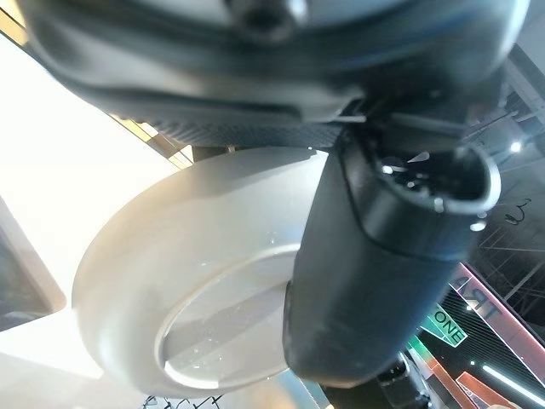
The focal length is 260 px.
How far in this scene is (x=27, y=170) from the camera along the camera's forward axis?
24.1 cm

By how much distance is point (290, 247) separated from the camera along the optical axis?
0.100 m

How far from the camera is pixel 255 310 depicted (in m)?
0.143

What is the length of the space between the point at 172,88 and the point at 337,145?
0.037 meters

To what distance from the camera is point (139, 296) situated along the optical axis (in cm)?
10.8

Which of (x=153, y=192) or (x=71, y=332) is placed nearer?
(x=153, y=192)

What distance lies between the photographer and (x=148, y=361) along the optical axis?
131 mm

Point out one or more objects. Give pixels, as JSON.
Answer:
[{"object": "plate", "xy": [169, 280]}]

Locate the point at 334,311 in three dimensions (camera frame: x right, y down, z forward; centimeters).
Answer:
(1.3, 2.6, 7.0)

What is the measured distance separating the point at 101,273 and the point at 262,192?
0.077 meters

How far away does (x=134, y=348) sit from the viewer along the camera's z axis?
0.402ft

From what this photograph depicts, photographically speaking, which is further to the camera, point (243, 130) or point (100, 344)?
point (100, 344)

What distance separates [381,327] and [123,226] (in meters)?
0.102

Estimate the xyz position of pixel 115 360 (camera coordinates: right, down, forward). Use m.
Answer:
(-0.081, 0.069, 0.124)

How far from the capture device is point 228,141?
84mm

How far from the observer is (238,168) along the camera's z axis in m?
0.097

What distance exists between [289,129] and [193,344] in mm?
129

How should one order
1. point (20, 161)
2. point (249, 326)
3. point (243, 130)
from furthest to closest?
point (20, 161)
point (249, 326)
point (243, 130)
